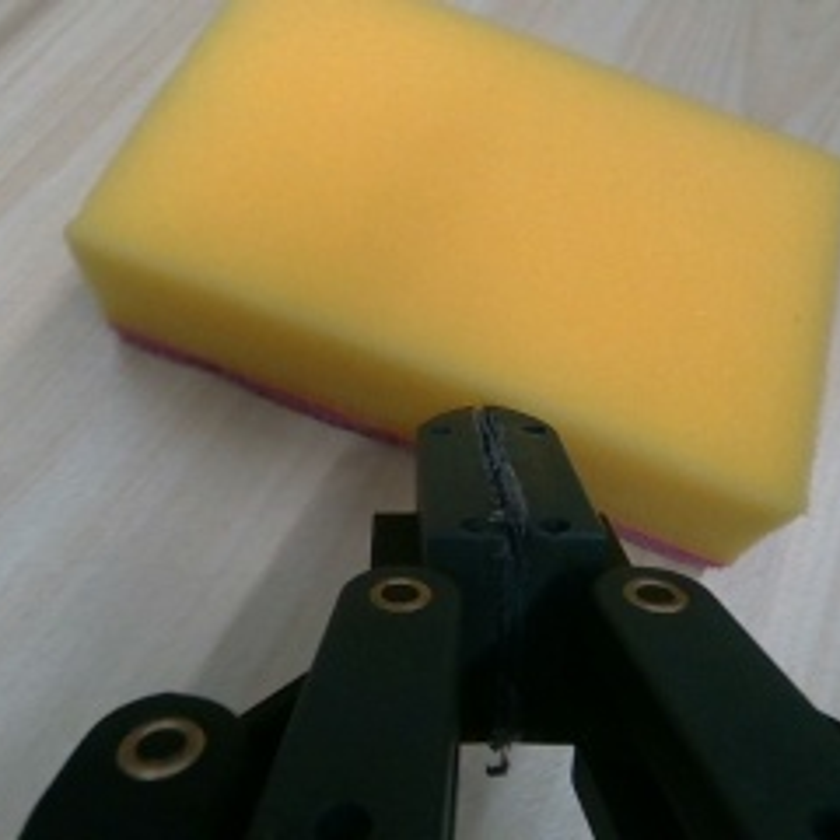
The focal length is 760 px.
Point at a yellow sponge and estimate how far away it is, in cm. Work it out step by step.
Position in the image: (421, 222)
Endpoints: (143, 116), (819, 378)
Size in pixels = √((819 − 143)² + (378 − 116)²) = 725 px
True size ≈ 11.5 cm
Distance = focal length × true size / size in pixels = 760 × 11.5 / 725 = 12.1 cm
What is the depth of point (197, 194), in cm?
11.5
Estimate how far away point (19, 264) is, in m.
0.136
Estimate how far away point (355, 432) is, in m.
0.132
